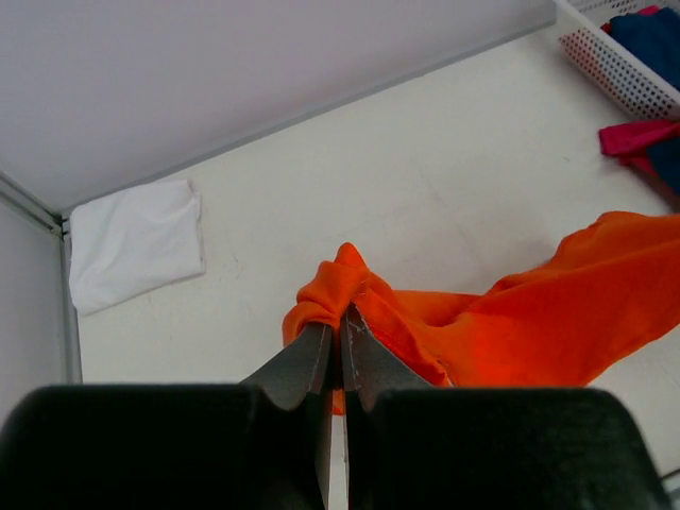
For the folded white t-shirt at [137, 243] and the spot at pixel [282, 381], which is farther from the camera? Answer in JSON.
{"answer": "folded white t-shirt at [137, 243]"}
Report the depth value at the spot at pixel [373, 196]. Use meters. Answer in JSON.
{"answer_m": 0.671}
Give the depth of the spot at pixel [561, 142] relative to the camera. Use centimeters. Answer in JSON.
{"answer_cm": 66.8}
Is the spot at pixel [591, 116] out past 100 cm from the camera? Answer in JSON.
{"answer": false}
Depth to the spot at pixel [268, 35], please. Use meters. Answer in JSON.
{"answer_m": 0.638}
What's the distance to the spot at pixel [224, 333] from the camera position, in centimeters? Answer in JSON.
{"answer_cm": 60.0}
